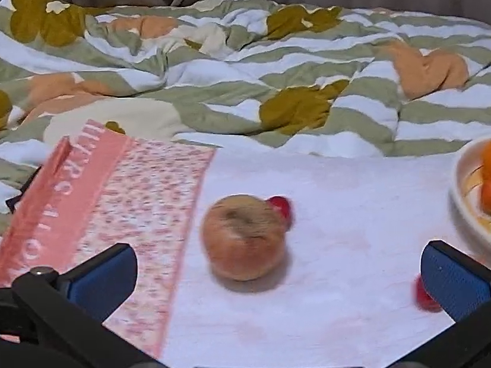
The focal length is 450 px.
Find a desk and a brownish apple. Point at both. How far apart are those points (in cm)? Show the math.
Desk: pixel (336, 301), depth ≈ 35.0 cm
Brownish apple: pixel (244, 238), depth ≈ 33.7 cm
Offset in the image plane ≈ 9.4 cm
Depth offset = 35.0 − 33.7 = 1.3 cm
Total distance = √(offset in the image plane² + depth offset²) = √(9.4² + 1.3²) = 9.5 cm
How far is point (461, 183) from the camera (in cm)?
43.8
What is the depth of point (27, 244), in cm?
38.7
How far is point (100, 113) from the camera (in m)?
0.849
